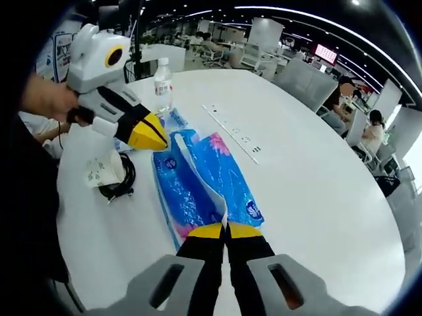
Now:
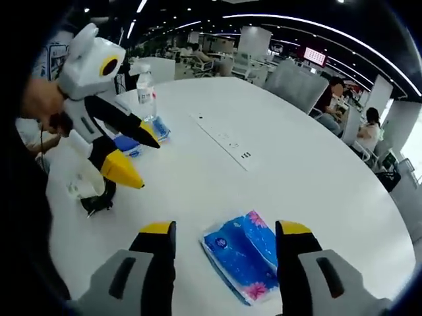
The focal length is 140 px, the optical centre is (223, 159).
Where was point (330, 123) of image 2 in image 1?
[336, 121]
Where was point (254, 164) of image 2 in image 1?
[263, 158]
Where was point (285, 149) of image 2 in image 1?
[292, 146]
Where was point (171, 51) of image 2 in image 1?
[181, 39]
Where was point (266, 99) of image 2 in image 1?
[276, 94]
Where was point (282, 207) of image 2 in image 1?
[286, 198]
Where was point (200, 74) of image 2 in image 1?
[209, 62]
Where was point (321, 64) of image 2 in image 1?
[332, 62]
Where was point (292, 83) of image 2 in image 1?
[302, 80]
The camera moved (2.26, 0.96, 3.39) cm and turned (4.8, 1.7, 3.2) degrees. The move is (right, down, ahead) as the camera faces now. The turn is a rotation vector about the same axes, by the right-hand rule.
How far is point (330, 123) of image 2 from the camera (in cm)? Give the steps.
Same point in image 1: (336, 121)
Lens distortion: too large to triangulate
Depth ≈ 160.5 cm
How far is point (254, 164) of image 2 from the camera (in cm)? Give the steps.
Same point in image 1: (263, 158)
Lens distortion: small
Without the rotation = (263, 158) rotated by (-4.8, -1.7, -3.2) degrees = (259, 168)
Disparity in x = 259 − 254 = 5 px, too small to triangulate
Depth ≈ 32.9 cm
